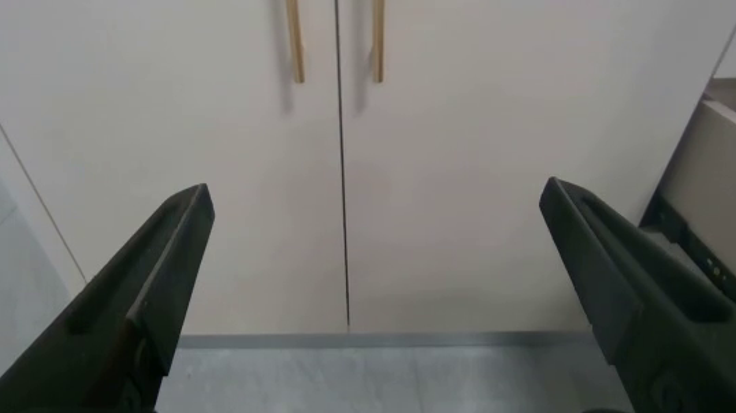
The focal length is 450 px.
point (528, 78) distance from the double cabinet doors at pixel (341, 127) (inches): 8.6
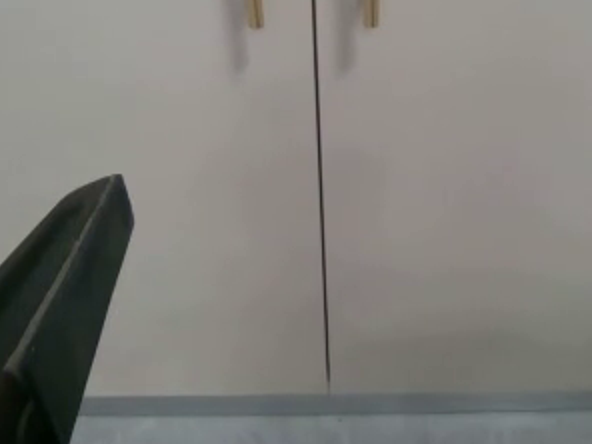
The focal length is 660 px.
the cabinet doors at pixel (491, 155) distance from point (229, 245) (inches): 10.1
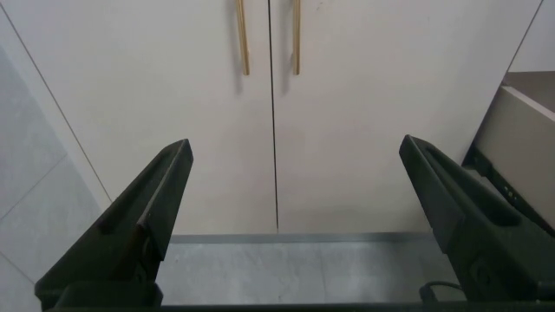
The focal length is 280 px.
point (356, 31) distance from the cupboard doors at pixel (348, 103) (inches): 5.0
